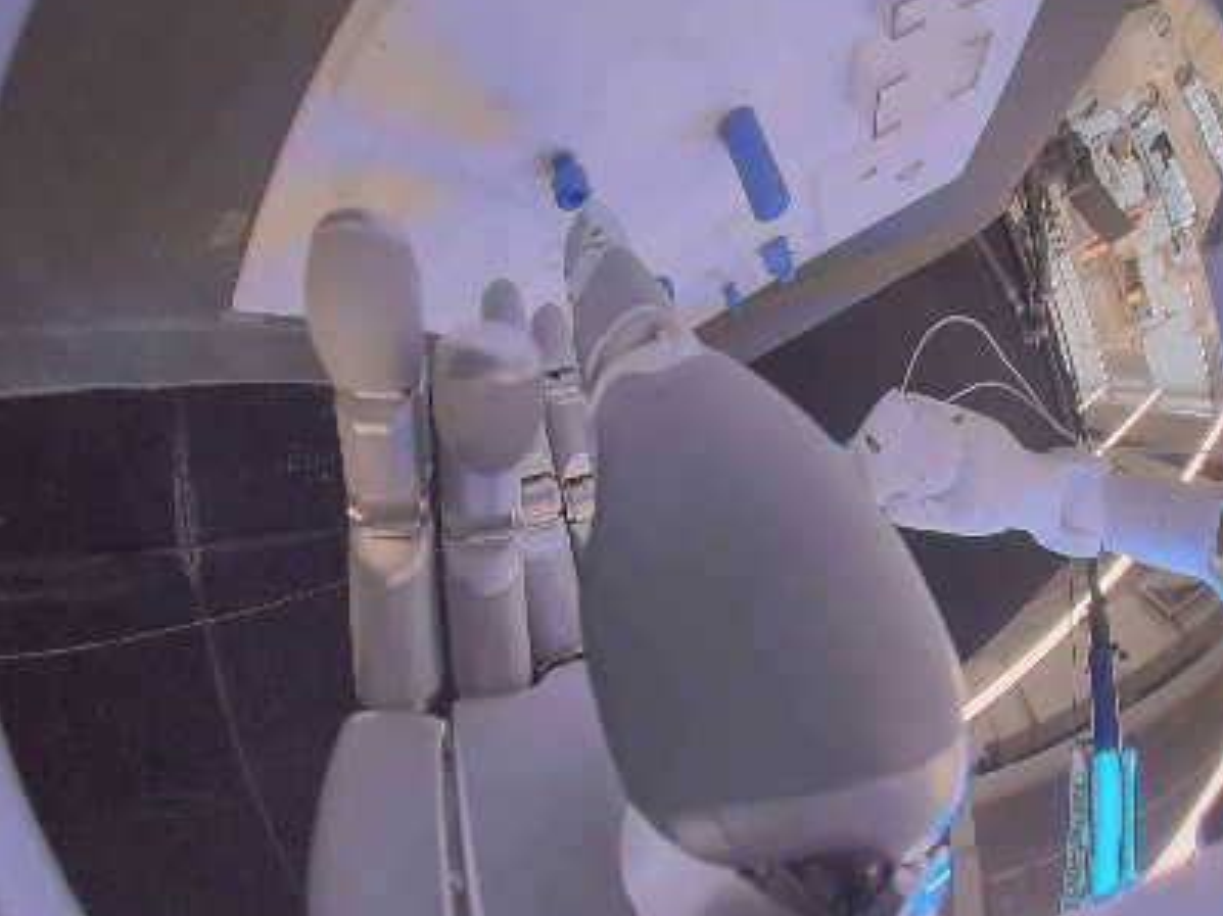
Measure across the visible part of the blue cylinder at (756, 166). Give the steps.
Actual span ≈ 4.3 cm
Endpoints: (734, 111), (777, 219)
Span in pixels = √((777 − 734)² + (219 − 111)²) = 116 px
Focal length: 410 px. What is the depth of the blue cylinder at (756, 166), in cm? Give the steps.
Depth = focal length × actual span ÷ span in pixels = 410 × 4.3 ÷ 116 = 15.2 cm
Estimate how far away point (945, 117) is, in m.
0.22
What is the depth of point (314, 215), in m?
0.12
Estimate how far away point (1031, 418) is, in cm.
63.5
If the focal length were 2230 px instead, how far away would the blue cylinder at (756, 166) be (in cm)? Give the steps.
Depth = focal length × actual span ÷ span in pixels = 2230 × 4.3 ÷ 116 = 82.7 cm
